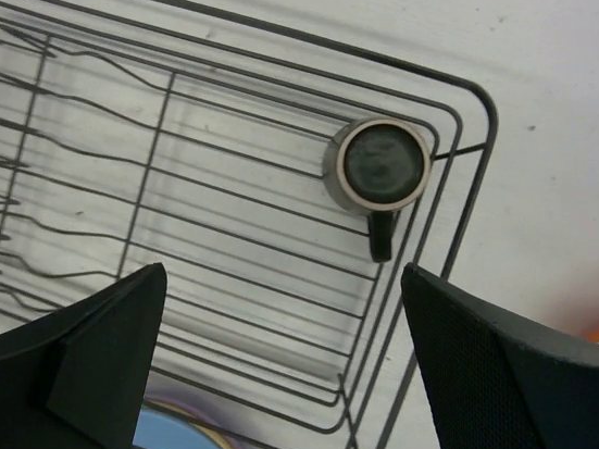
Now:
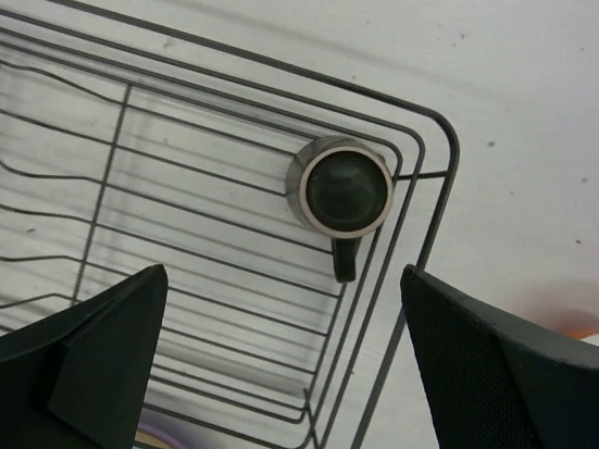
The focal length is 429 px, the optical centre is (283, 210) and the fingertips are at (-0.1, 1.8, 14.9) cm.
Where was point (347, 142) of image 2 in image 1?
[385, 118]
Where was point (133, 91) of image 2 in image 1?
[176, 80]
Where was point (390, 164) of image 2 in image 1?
[427, 140]
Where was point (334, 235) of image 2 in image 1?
[371, 208]
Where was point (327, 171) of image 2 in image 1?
[364, 144]
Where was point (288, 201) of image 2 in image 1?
[325, 184]
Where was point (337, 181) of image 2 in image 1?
[374, 153]
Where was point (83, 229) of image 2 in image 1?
[127, 211]
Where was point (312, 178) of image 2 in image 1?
[349, 151]
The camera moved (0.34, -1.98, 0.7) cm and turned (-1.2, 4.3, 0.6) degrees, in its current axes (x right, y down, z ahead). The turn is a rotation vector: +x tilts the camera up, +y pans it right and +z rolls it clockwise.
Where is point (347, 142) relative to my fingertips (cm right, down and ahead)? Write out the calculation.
Match in image 1: (385, 118)
Lens distortion: small
With the camera's turn undone = (385, 118) rotated by (1.2, -4.3, -0.6) degrees = (351, 109)
Shift in y = 109 - 142 = -33 px
Pixels from centre = 109 - 210 = -101 px
Depth = (focal length × move down - pixels from centre × move ahead) / shift = (429 × (-1.98) - (-101) × 0.7) / (-33) = (-849.42 - (-70.7)) / (-33) = -778.72 / (-33) = 23.6 cm
Right of the camera = (x - centre x) × depth / focal length = (347 - 283) × 23.6 / 429 = 3.5 cm
Down from the camera = (y - centre y) × depth / focal length = (142 - 210) × 23.6 / 429 = -3.7 cm
Offset = (right, down, depth) - fingertips = (3.5, -3.7, 23.6) - (-0.1, 1.8, 14.9) = (3.6, -5.5, 8.7) cm
If I closed now, would that point be between the fingertips? no
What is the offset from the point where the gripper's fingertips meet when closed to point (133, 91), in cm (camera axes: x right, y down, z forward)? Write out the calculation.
Match in image 1: (176, 80)
Lens distortion: small
With the camera's turn undone = (176, 80) rotated by (1.2, -4.3, -0.6) degrees = (139, 68)
Shift in y = 68 - 91 = -23 px
Pixels from centre = 68 - 210 = -142 px
Depth = (focal length × move down - pixels from centre × move ahead) / shift = (429 × (-1.98) - (-142) × 0.7) / (-23) = (-849.42 - (-99.4)) / (-23) = -750.02 / (-23) = 32.6 cm
Right of the camera = (x - centre x) × depth / focal length = (133 - 283) × 32.6 / 429 = -11.4 cm
Down from the camera = (y - centre y) × depth / focal length = (91 - 210) × 32.6 / 429 = -9.0 cm
Offset = (right, down, depth) - fingertips = (-11.4, -9.0, 32.6) - (-0.1, 1.8, 14.9) = (-11.3, -10.8, 17.7) cm
If I closed now, would that point be between the fingertips? no
